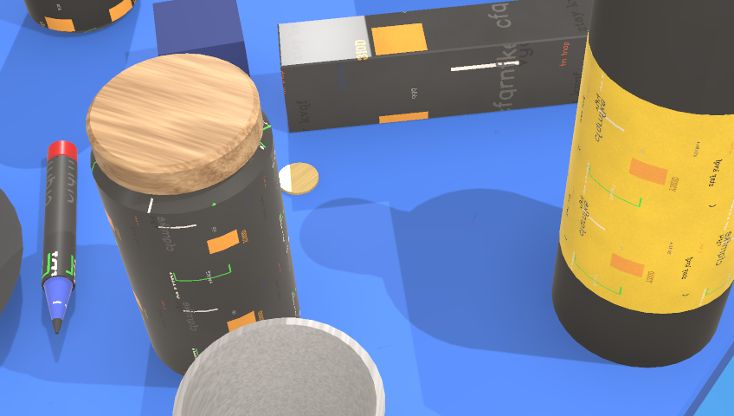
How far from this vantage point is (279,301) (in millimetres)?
437

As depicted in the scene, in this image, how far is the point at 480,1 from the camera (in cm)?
63.2

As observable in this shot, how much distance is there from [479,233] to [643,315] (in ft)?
0.346

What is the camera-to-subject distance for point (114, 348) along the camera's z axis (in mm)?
473

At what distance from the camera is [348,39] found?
0.539 m

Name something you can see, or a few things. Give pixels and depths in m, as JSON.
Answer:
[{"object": "marker", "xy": [60, 229], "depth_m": 0.503}, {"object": "coin", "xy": [299, 178], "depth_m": 0.537}]

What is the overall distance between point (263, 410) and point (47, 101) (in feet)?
0.876

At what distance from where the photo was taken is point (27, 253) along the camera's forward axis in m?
0.514

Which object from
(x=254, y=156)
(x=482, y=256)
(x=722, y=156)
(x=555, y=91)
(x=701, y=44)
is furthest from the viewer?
(x=555, y=91)

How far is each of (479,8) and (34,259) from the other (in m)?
0.262

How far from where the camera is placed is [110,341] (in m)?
0.476

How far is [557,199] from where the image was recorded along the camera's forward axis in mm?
522

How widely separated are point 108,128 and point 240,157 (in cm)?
4.8

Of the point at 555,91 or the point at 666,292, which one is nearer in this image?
the point at 666,292

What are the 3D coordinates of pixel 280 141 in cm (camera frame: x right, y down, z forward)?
(-4.6, -3.6, 55.8)

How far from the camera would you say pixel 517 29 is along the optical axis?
539 millimetres

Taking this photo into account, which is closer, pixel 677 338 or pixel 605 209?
pixel 605 209

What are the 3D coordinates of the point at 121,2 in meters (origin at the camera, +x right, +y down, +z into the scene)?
(-0.147, -0.123, 0.623)
